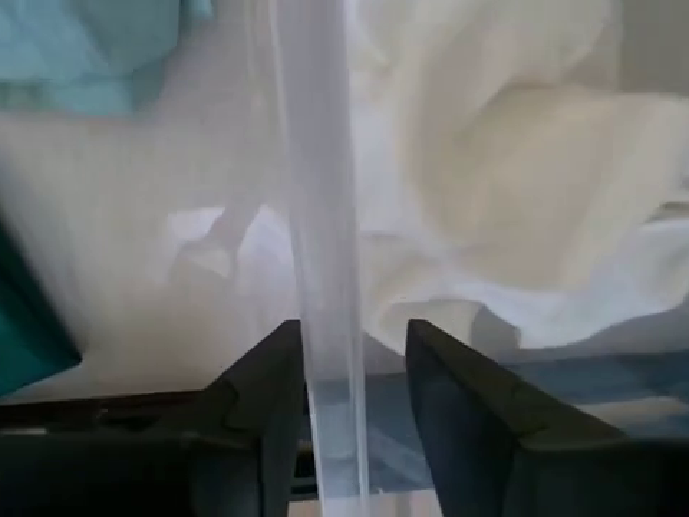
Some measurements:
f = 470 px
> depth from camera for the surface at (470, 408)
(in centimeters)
around 7.3 centimeters
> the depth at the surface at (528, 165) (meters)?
around 0.206 meters
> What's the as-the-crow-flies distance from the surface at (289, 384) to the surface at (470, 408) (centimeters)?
around 2.9 centimeters
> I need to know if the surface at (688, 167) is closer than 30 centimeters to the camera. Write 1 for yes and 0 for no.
1
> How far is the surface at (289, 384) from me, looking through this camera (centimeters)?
around 7.4 centimeters
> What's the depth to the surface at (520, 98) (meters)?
around 0.213 meters
